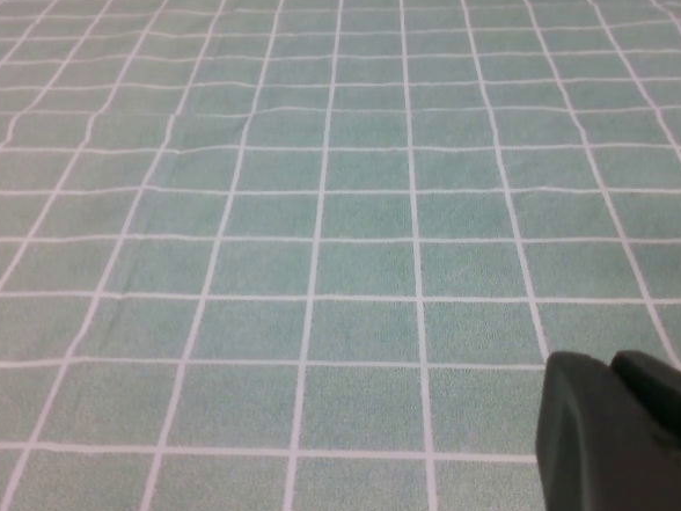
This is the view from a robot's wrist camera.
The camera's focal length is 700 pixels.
Relative to the camera, the surface at (119,489) sits at a depth of 23.3 cm.
The straight-line distance between the surface at (125,42) and the surface at (119,489) is 35.0 cm.
The scene depth at the surface at (660,393) is 9.6 cm.
The camera's distance to the surface at (203,318) comes out to 29.0 cm.
Measured from the camera, the surface at (213,372) is 26.8 cm away.
As far as I can tell, the surface at (125,42) is 48.8 cm from the camera.
In the real scene, the surface at (213,372) and the surface at (660,393) are separated by 19.7 cm, point to point.
